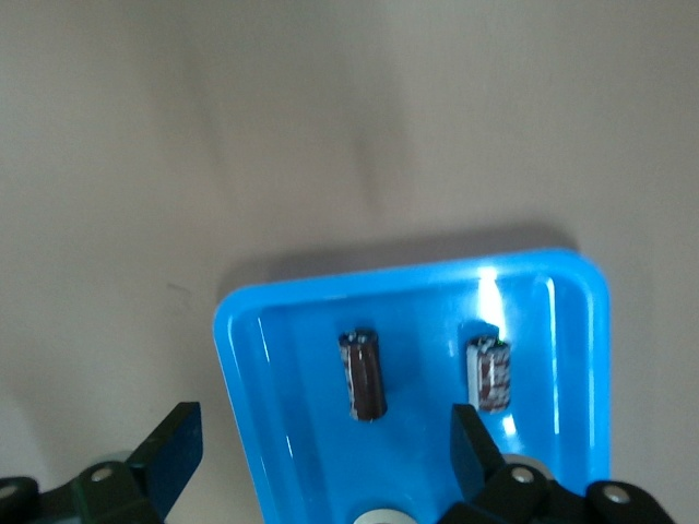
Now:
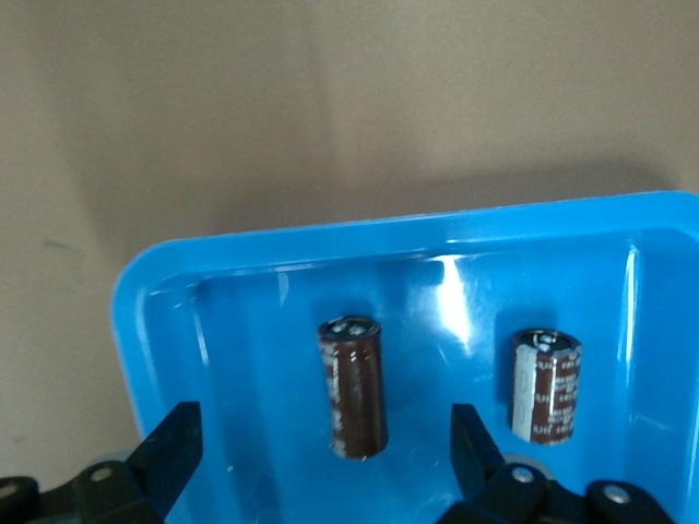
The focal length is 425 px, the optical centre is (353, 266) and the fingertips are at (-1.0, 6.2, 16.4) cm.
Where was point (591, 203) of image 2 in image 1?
[510, 258]
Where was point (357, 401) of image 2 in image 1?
[364, 384]
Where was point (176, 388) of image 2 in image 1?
[251, 378]
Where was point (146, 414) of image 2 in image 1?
[235, 395]
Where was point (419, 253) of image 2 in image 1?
[403, 289]
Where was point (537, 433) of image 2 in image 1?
[483, 405]
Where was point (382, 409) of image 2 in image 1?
[382, 389]
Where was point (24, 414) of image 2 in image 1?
[155, 393]
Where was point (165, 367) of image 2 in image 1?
[245, 365]
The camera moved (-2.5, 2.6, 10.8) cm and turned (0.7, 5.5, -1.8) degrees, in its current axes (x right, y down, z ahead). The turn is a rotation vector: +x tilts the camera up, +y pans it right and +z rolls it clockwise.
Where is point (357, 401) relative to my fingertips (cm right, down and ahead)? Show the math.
Same point in image 1: (364, 384)
Lens distortion: small
With the camera's turn undone = (364, 384) rotated by (-0.7, -5.5, 1.8) degrees = (319, 390)
Parallax in x = 319 - 357 = -38 px
Pixels from centre = 319 - 353 = -34 px
Depth = (focal length * move right - pixels from centre * move ahead) / parallax = (425 * (-2.5) - (-34) * 10.8) / (-38) = (-1062.5 - (-367.2)) / (-38) = -695.3 / (-38) = 18.3 cm
Right of the camera = (x - centre x) * depth / focal length = (357 - 353) * 18.3 / 425 = 0.2 cm
Down from the camera = (y - centre y) * depth / focal length = (401 - 266) * 18.3 / 425 = 5.8 cm
Offset = (right, down, depth) - fingertips = (0.2, 5.8, 18.3) - (-1.0, 6.2, 16.4) = (1.2, -0.4, 1.9) cm
Would the fingertips close on that exact spot? no
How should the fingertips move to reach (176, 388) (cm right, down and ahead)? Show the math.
Same point in image 1: (251, 378)
Lens distortion: small
With the camera's turn undone = (251, 378) rotated by (-0.7, -5.5, 1.8) degrees = (203, 383)
Parallax in x = 203 - 176 = 27 px
Pixels from centre = 203 - 353 = -150 px
Depth = (focal length * move right - pixels from centre * move ahead) / parallax = (425 * (-2.5) - (-150) * 10.8) / 27 = (-1062.5 - (-1620)) / 27 = 557.5 / 27 = 20.6 cm
Right of the camera = (x - centre x) * depth / focal length = (176 - 353) * 20.6 / 425 = -8.6 cm
Down from the camera = (y - centre y) * depth / focal length = (388 - 266) * 20.6 / 425 = 5.9 cm
Offset = (right, down, depth) - fingertips = (-8.6, 5.9, 20.6) - (-1.0, 6.2, 16.4) = (-7.6, -0.3, 4.2) cm
Would the fingertips close on that exact spot? no
